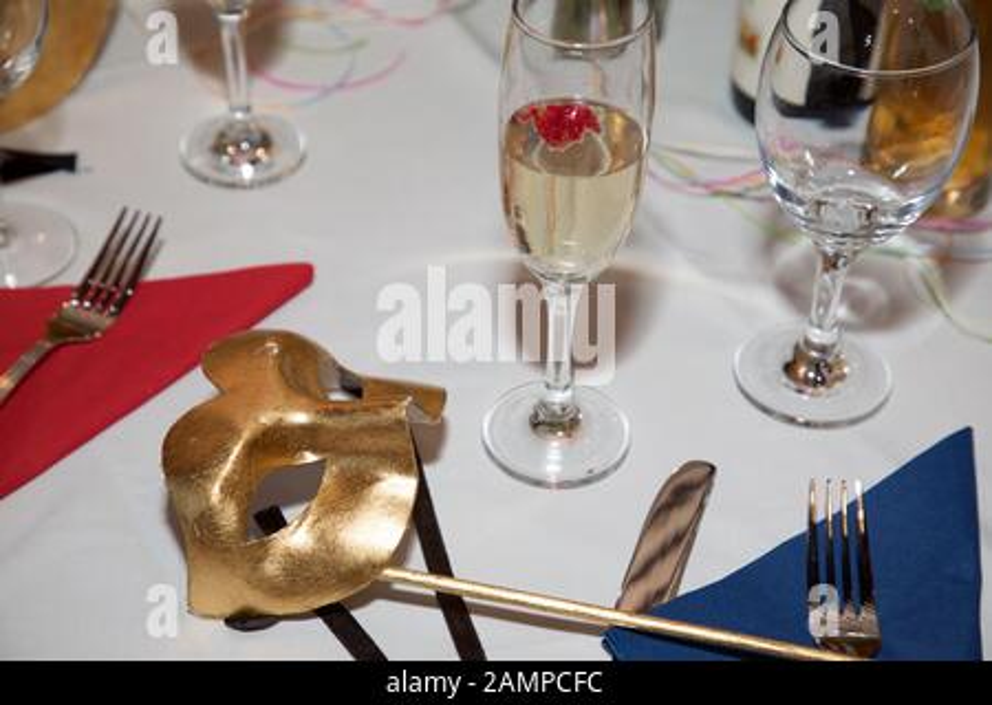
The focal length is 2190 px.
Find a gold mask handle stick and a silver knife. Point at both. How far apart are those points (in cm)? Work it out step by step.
Gold mask handle stick: pixel (609, 617), depth ~ 79.8 cm
Silver knife: pixel (666, 538), depth ~ 85.3 cm
Offset across the image ~ 3.5 cm
Depth offset = 85.3 - 79.8 = 5.5 cm
Straight-line distance = sqrt(offset across the image**2 + depth offset**2) = sqrt(3.5**2 + 5.5**2) = 6.5 cm
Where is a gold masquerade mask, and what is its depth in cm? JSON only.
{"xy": [342, 503], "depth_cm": 80.8}
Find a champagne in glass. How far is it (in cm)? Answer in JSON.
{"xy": [572, 186], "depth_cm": 80.8}
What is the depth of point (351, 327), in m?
0.96
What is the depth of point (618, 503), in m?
0.88
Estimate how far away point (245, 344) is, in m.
0.86
